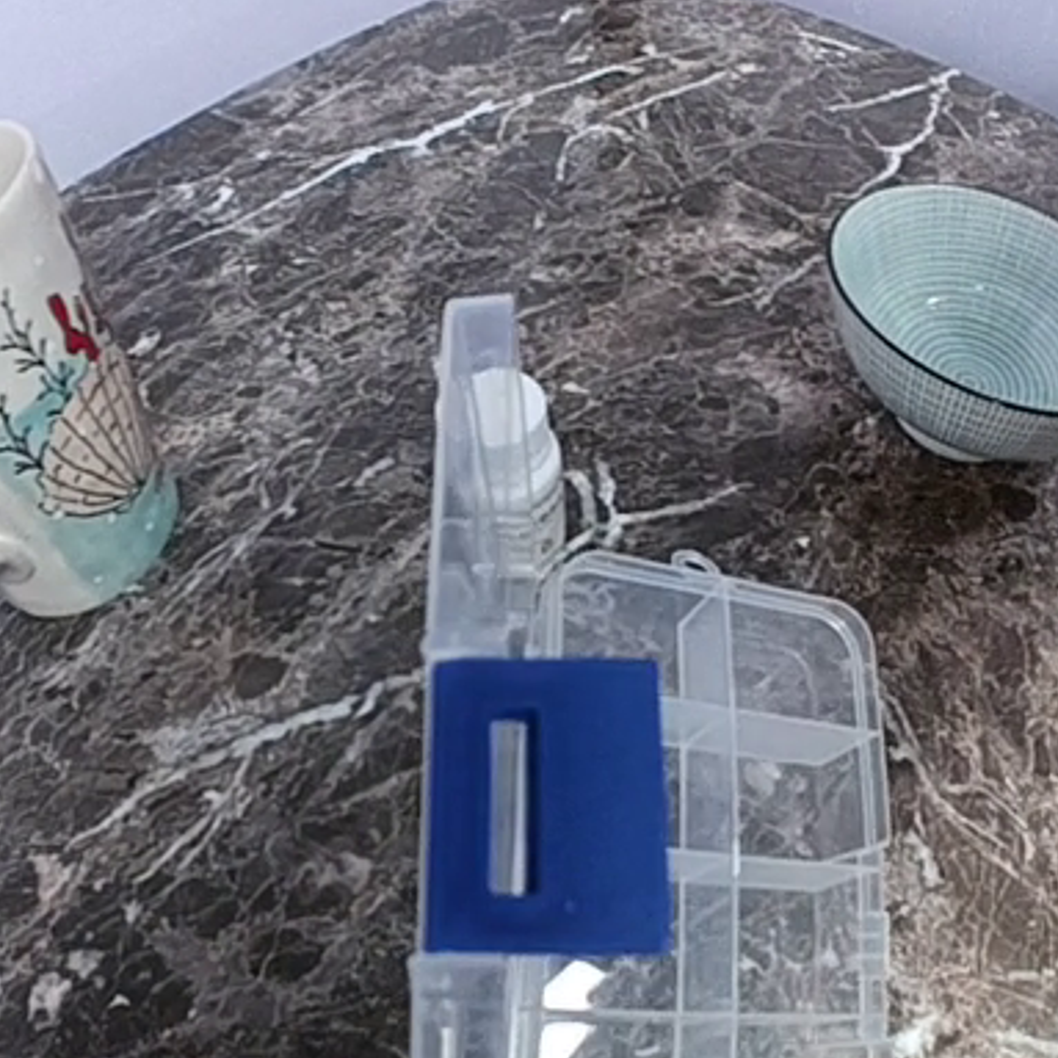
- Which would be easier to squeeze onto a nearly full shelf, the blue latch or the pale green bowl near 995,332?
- The blue latch
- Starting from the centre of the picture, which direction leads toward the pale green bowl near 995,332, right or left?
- Right
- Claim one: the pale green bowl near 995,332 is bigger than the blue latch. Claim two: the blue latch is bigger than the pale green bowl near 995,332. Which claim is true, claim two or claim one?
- Claim one
